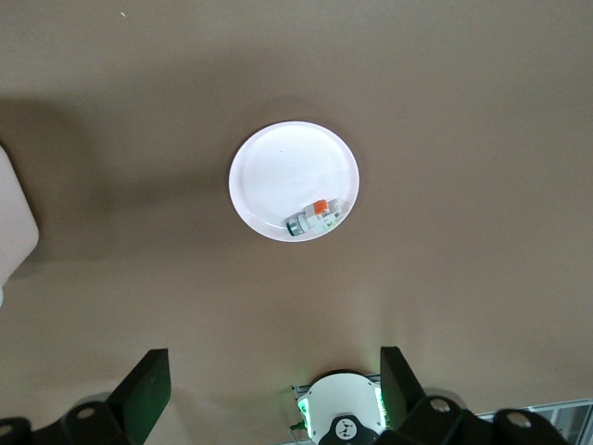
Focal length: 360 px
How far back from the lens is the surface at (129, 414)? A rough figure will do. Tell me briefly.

0.11m.

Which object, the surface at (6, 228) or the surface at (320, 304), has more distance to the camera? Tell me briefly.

Looks like the surface at (320, 304).

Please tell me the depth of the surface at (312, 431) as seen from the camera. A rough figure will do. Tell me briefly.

Approximately 0.68m.

